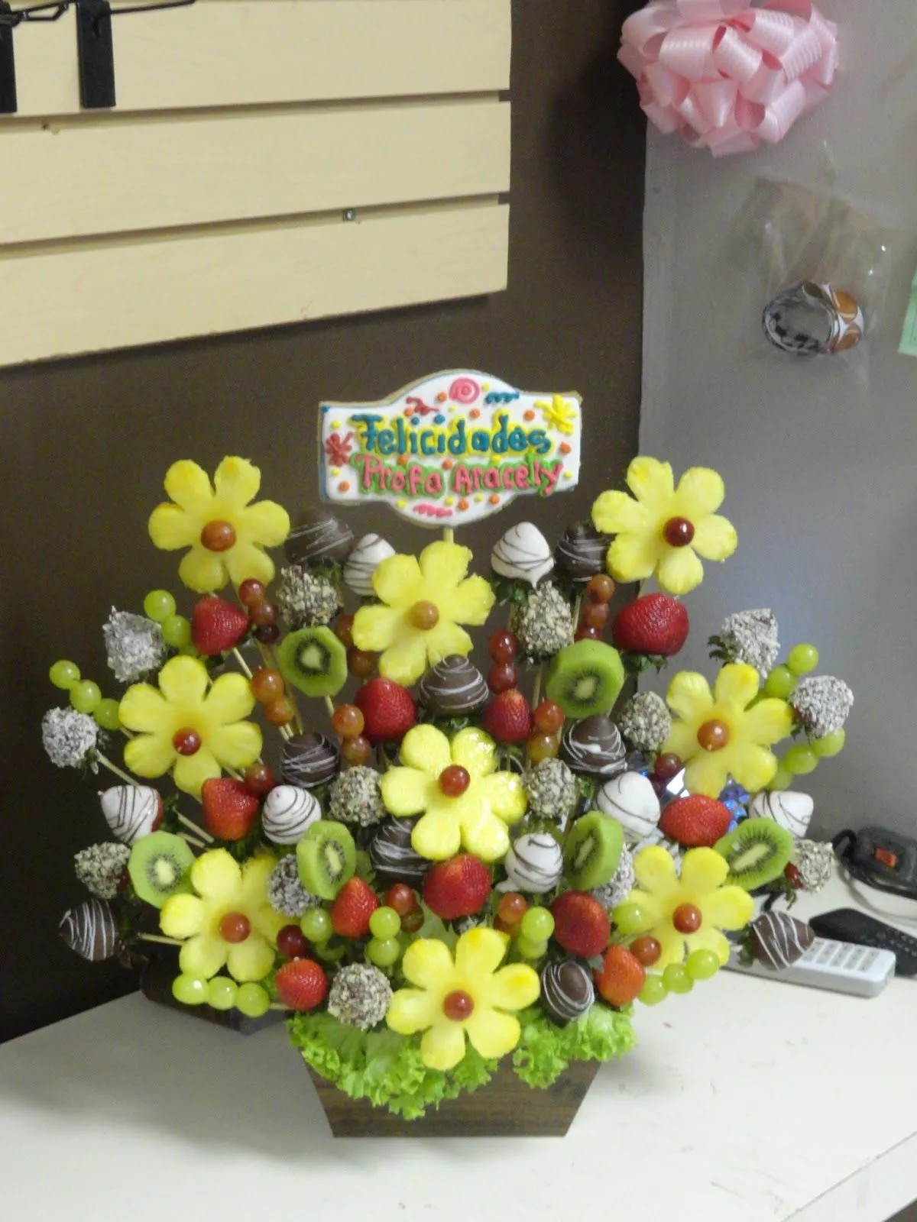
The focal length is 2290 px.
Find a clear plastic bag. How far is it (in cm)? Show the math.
Location: (812, 276)
Endpoints: (788, 183), (837, 370)
Size in the image = √((837 − 788)² + (370 − 183)²) = 193 px
True size ≈ 15.0 cm
Depth = focal length × true size / size in the image = 2290 × 15.0 / 193 = 178.0 cm
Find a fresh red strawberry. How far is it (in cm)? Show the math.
Location: (696, 820)
Endpoints: (659, 822), (731, 820)
Size in the image = √((731 − 659)² + (822 − 820)²) = 72 px
True size ≈ 4.6 cm
Depth = focal length × true size / size in the image = 2290 × 4.6 / 72 = 146.3 cm
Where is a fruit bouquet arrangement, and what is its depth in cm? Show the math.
Location: (439, 765)
Endpoints: (60, 765), (837, 747)
Size in the image = √((837 − 60)² + (765 − 747)²) = 777 px
True size ≈ 48.8 cm
Depth = focal length × true size / size in the image = 2290 × 48.8 / 777 = 143.8 cm
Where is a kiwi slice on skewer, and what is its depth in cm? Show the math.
Location: (584, 678)
Endpoints: (555, 703), (617, 651)
Size in the image = √((617 − 555)² + (703 − 651)²) = 81 px
True size ≈ 5.0 cm
Depth = focal length × true size / size in the image = 2290 × 5.0 / 81 = 141.4 cm
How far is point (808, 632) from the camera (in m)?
1.87
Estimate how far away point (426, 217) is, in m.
1.70
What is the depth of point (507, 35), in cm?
172.0
